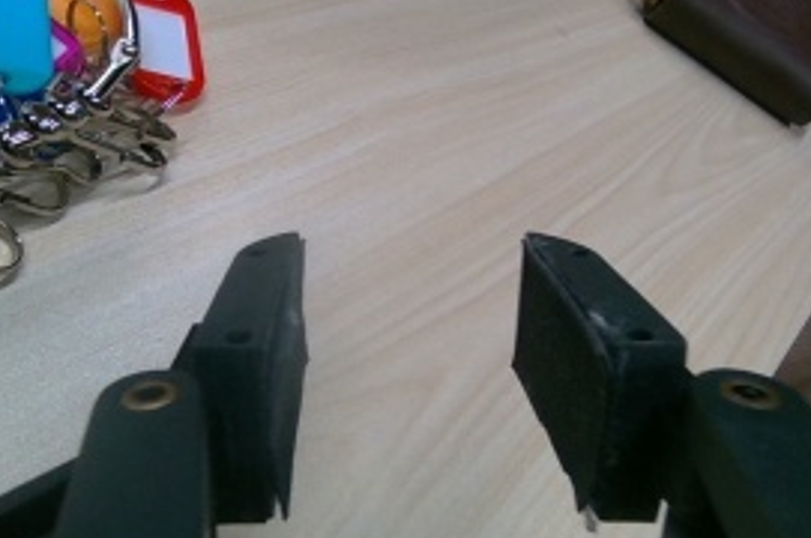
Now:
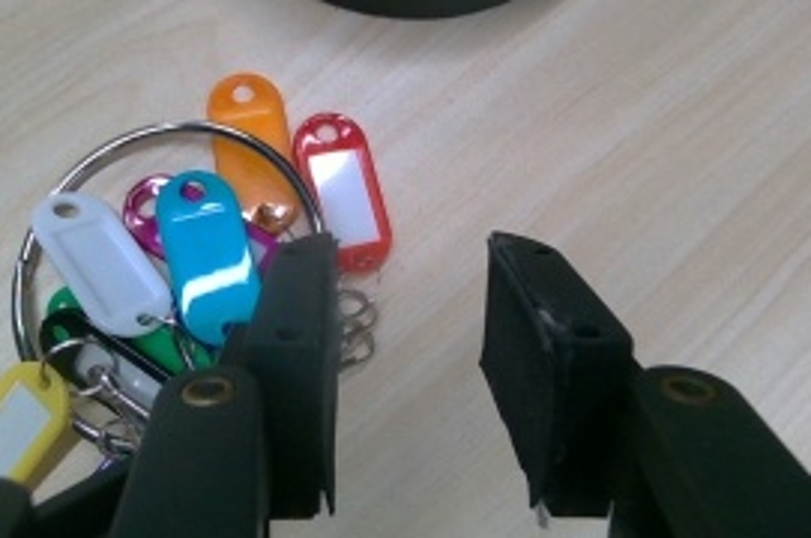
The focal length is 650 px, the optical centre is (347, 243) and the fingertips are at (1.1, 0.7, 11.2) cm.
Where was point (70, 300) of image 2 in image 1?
out of view
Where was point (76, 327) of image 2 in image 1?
out of view
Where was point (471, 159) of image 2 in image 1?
[291, 61]
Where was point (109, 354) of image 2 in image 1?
out of view
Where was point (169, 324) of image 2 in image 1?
out of view
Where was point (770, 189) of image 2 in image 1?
[548, 159]
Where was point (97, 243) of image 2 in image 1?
out of view
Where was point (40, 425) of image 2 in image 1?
out of view
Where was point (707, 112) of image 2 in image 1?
[496, 93]
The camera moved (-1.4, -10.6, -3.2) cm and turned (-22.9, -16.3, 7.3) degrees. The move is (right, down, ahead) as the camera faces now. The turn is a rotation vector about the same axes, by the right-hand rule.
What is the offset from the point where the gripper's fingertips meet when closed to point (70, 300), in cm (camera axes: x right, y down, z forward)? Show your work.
Match in image 1: out of view, so can't triangulate
Depth: about 16.6 cm
Right of the camera = (x - centre x) * depth / focal length = (70 - 347) * 16.6 / 650 = -7.1 cm
Down from the camera = (y - centre y) * depth / focal length = (300 - 243) * 16.6 / 650 = 1.5 cm
Offset = (right, down, depth) - fingertips = (-7.1, 1.5, 16.6) - (1.1, 0.7, 11.2) = (-8.2, 0.8, 5.4) cm
Between the fingers? no
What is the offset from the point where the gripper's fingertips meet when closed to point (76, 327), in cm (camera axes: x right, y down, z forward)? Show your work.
Match in image 1: out of view, so can't triangulate
Depth: about 16.5 cm
Right of the camera = (x - centre x) * depth / focal length = (76 - 347) * 16.5 / 650 = -6.9 cm
Down from the camera = (y - centre y) * depth / focal length = (327 - 243) * 16.5 / 650 = 2.1 cm
Offset = (right, down, depth) - fingertips = (-6.9, 2.1, 16.5) - (1.1, 0.7, 11.2) = (-8.0, 1.4, 5.3) cm
Between the fingers? no
